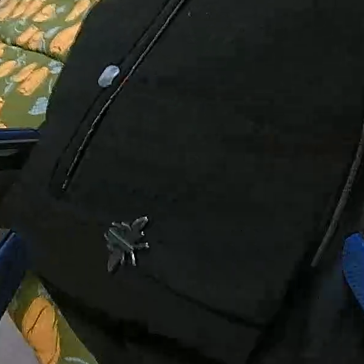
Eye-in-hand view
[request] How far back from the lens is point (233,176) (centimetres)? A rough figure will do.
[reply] 14
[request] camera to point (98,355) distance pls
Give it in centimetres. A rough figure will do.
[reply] 16
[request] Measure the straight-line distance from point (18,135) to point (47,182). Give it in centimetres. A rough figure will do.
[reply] 6
